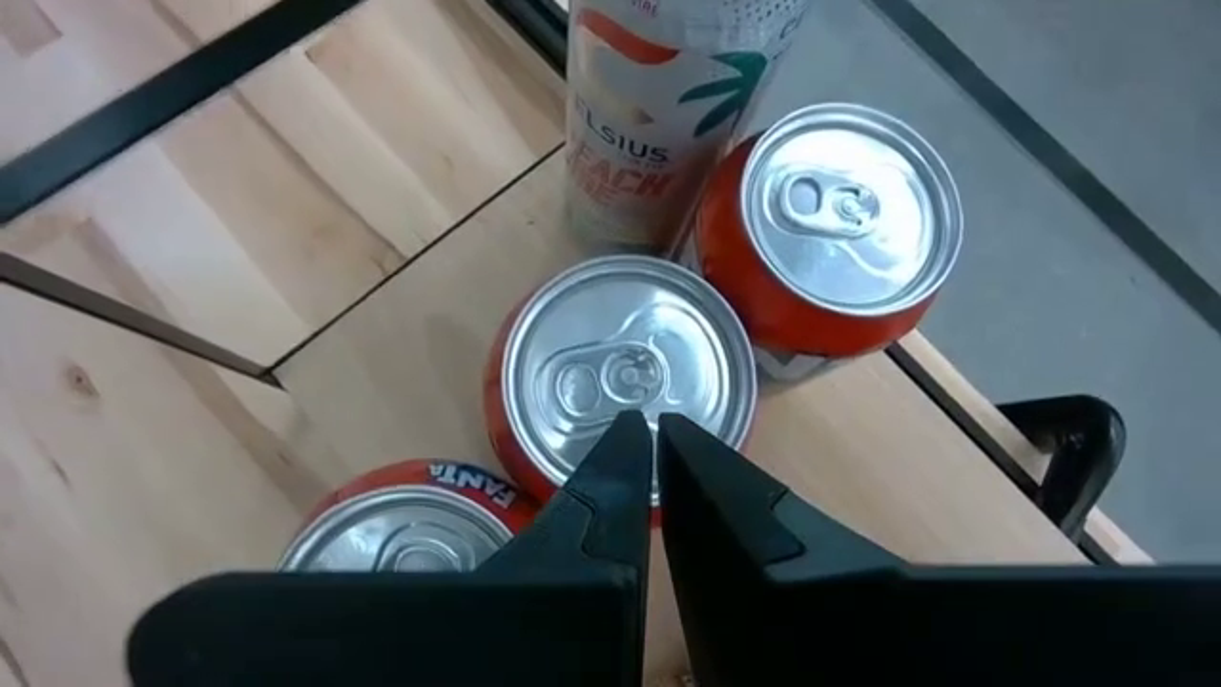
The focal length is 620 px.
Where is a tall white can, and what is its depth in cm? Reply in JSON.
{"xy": [672, 58], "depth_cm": 13.3}
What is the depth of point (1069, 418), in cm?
29.0
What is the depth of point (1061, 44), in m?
1.39
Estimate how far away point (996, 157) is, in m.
1.30
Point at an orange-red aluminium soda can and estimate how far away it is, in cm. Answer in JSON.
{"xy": [828, 220], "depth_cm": 14.5}
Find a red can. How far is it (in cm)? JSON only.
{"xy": [426, 514], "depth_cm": 12.4}
